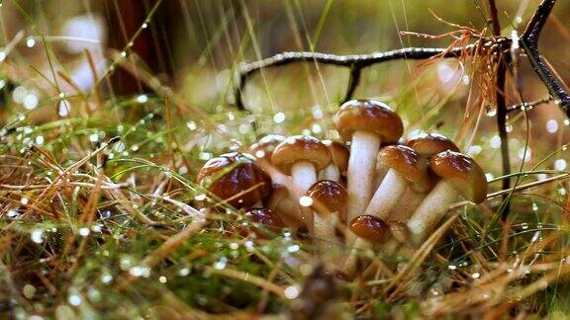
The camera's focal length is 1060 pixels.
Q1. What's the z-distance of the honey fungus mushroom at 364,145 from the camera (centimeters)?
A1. I'd estimate 43.7 centimeters.

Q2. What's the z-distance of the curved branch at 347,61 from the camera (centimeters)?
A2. I'd estimate 49.6 centimeters.

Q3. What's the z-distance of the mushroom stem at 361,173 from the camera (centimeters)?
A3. I'd estimate 43.7 centimeters.

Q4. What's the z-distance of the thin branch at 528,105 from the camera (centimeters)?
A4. I'd estimate 45.2 centimeters.

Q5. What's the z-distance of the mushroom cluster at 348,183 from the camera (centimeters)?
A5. I'd estimate 44.1 centimeters.

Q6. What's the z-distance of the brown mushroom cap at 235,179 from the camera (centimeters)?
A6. I'd estimate 42.7 centimeters.

